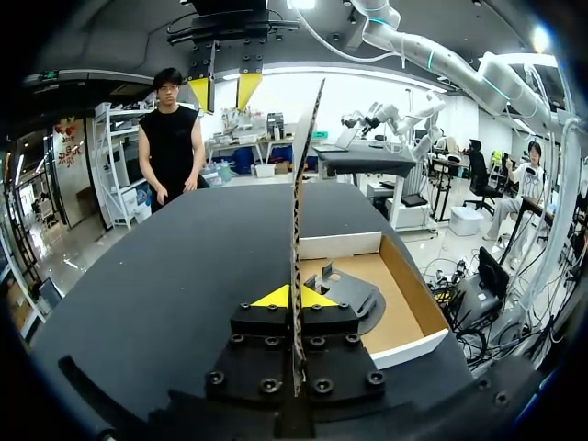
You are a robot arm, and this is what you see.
Along the viewing direction, how far away is the spot at pixel [412, 205]? In feet, please. Just the number.
=> 5.2
How far off is the spot at pixel [184, 124] from whoever took this picture? In feet, please. Just the number.
=> 3.4
How much extra depth does the spot at pixel [268, 119] have over the spot at pixel [341, 202]? In feet, please. Just the number.
=> 11.6
Which lies at the greater depth: the spot at pixel [438, 156] or the spot at pixel [387, 90]?
=> spot at pixel [387, 90]
What's the depth to the spot at pixel [220, 59]? In feet, please. Just the number.
=> 11.1
